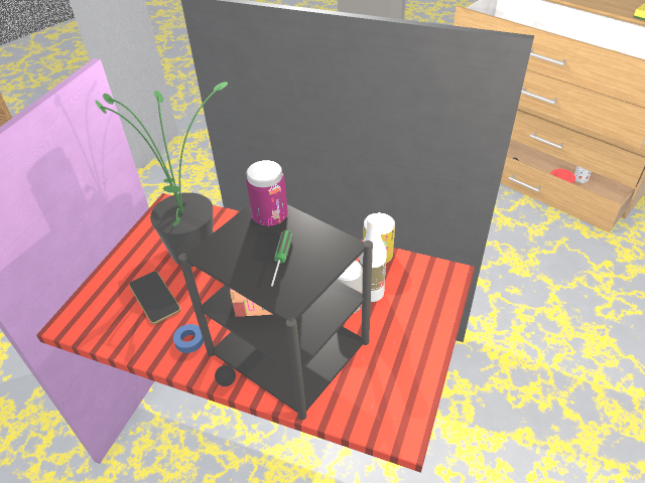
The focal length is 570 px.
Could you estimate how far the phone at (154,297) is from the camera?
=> 1.34 m.
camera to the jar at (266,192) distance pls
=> 1.01 m.
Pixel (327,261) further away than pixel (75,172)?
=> No.
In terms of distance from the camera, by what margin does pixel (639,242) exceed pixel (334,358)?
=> 1.19 m.
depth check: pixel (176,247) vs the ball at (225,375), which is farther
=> Pixel (176,247).
